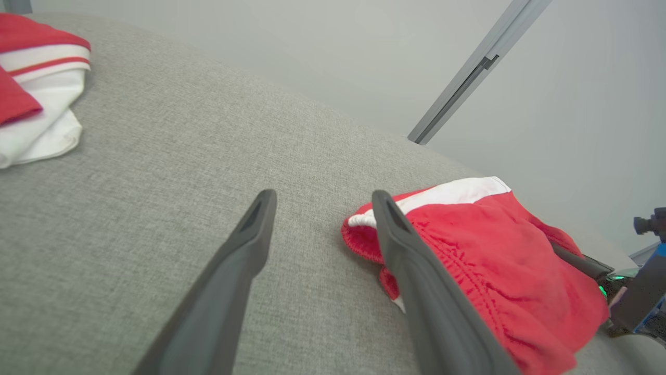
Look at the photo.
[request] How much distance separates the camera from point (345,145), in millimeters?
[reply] 268 mm
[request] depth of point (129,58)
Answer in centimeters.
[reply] 22.1 cm
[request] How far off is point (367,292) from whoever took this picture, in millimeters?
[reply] 155 mm
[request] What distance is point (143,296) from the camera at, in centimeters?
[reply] 10.9 cm
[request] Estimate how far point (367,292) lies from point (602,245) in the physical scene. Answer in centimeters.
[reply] 54.5 cm
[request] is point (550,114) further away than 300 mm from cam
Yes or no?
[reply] yes
